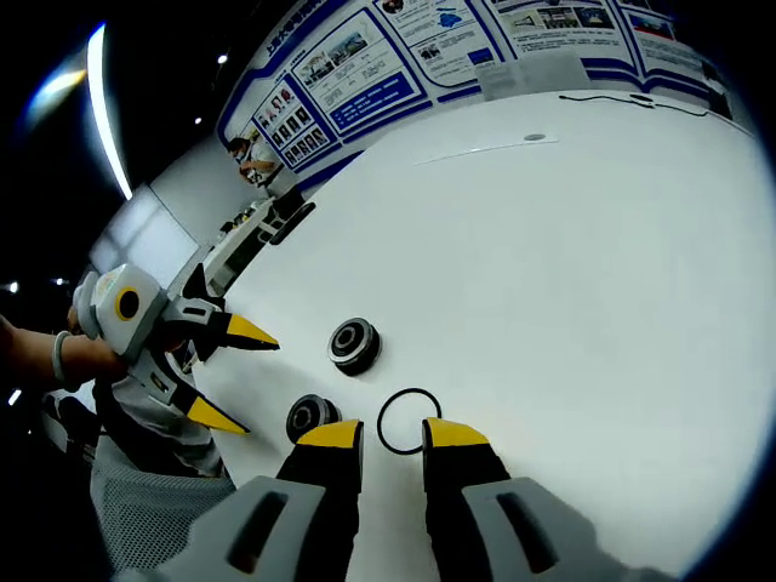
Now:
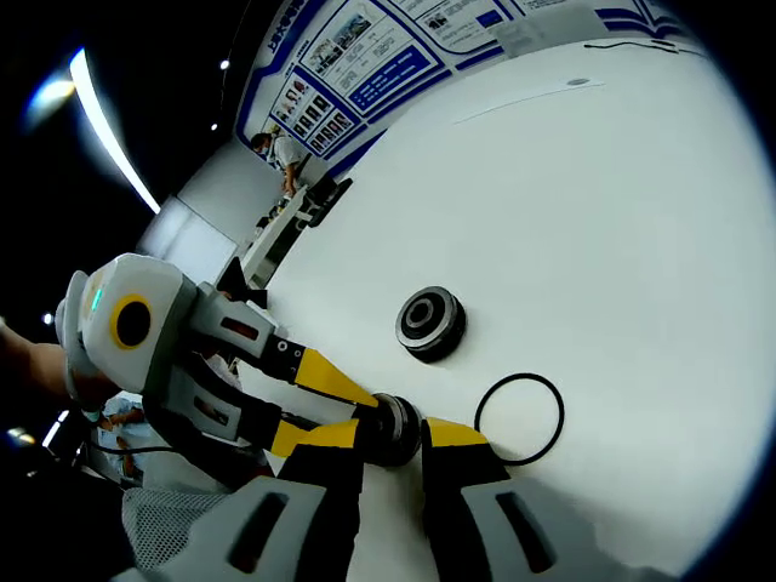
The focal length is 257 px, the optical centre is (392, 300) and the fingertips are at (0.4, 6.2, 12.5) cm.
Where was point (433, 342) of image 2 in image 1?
[352, 360]
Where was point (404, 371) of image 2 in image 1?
[330, 380]
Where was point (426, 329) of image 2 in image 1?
[348, 349]
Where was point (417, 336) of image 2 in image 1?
[342, 354]
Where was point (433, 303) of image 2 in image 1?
[355, 331]
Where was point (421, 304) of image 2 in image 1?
[347, 331]
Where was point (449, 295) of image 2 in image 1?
[368, 325]
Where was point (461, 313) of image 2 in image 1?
[376, 340]
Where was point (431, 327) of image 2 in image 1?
[351, 348]
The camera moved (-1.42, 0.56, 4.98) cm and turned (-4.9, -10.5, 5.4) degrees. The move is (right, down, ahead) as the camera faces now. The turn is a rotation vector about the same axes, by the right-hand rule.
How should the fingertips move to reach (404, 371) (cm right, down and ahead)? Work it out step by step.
Match in image 1: (330, 380)
Lens distortion: too large to triangulate
Depth ≈ 16.2 cm
Right of the camera = (x - centre x) × depth / focal length = (404 - 392) × 16.2 / 257 = 0.8 cm
Down from the camera = (y - centre y) × depth / focal length = (371 - 300) × 16.2 / 257 = 4.5 cm
Offset = (right, down, depth) - fingertips = (0.8, 4.5, 16.2) - (0.4, 6.2, 12.5) = (0.4, -1.7, 3.7) cm
Between the fingers? no
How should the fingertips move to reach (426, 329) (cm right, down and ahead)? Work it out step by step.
Match in image 1: (348, 349)
Lens distortion: small
Without the rotation = (348, 349) rotated by (4.9, 10.5, -5.4) degrees = (399, 328)
Parallax in x = 399 - 426 = -27 px
Pixels from centre = 399 - 392 = 7 px
Depth = (focal length × move right - pixels from centre × move ahead) / parallax = (257 × (-1.42) - 7 × 4.98) / (-27) = (-364.94 - 34.86) / (-27) = -399.8 / (-27) = 14.8 cm
Right of the camera = (x - centre x) × depth / focal length = (426 - 392) × 14.8 / 257 = 2.0 cm
Down from the camera = (y - centre y) × depth / focal length = (329 - 300) × 14.8 / 257 = 1.7 cm
Offset = (right, down, depth) - fingertips = (2.0, 1.7, 14.8) - (0.4, 6.2, 12.5) = (1.6, -4.5, 2.3) cm
Between the fingers? no
